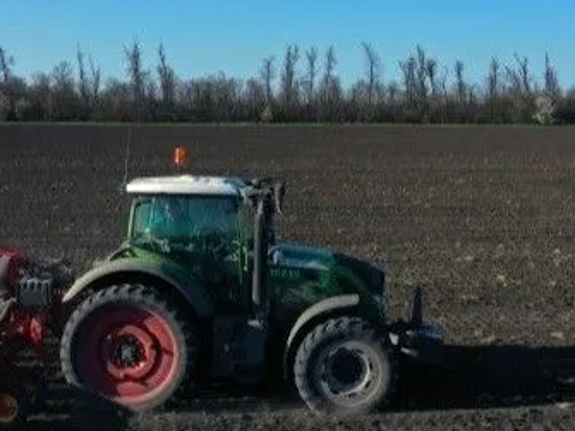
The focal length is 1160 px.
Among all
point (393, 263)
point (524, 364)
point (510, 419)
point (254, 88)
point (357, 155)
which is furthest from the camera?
point (254, 88)

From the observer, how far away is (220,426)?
7.98 m

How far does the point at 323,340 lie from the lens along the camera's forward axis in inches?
326

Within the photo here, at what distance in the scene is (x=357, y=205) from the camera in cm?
2172

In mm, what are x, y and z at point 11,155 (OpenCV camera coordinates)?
(-7742, -1687, 32602)

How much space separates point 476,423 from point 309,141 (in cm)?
3357

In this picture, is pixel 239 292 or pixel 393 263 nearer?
pixel 239 292

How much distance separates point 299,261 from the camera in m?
8.91

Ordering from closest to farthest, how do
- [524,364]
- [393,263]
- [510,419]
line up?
1. [510,419]
2. [524,364]
3. [393,263]

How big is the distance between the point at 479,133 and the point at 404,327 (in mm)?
41709

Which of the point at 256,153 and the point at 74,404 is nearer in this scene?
the point at 74,404

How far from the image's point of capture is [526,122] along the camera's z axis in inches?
2570

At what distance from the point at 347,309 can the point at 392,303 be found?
4.32m

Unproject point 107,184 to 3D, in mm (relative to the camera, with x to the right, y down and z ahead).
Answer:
(-3864, -665, 24936)

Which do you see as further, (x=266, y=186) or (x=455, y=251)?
(x=455, y=251)

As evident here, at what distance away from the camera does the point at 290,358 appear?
28.3 ft

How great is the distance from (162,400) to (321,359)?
1206 mm

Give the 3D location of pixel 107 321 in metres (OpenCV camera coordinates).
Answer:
(-1.31, 0.78, 8.51)

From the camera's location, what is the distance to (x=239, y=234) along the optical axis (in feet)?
28.7

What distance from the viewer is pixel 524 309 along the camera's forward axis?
489 inches

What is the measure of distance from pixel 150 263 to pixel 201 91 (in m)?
56.2

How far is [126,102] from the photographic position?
61.4 metres

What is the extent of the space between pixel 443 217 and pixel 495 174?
860cm
